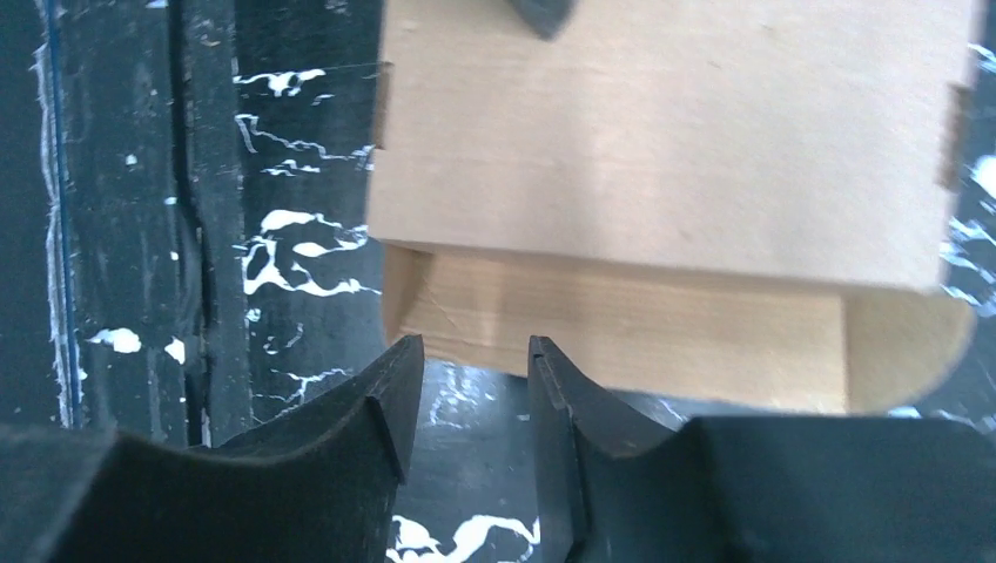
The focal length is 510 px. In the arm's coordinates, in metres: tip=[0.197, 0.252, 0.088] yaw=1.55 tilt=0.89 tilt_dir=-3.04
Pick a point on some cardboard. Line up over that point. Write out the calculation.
Cardboard: pixel (661, 196)
Where the gripper would land: (500, 330)
Gap right in the image ≈ 0.058 m
Gap up in the image ≈ 0.046 m
Image right, in the arm's axes = (cos(yaw), sin(yaw)) = (cos(1.55), sin(1.55)) = (0.021, 1.000)
Image up, in the arm's axes = (-sin(yaw), cos(yaw)) = (-1.000, 0.021)
Move = gap right × image right + gap up × image up = 0.058 × (0.021, 1.000) + 0.046 × (-1.000, 0.021) = (-0.045, 0.059) m
New position = tip + move = (0.197, 0.252) + (-0.045, 0.059) = (0.152, 0.311) m
Length of the move = √((-0.045)² + 0.059²) = 0.074 m
Already lined up (within 0.02 m)? 0.074 ≥ 0.02, so no
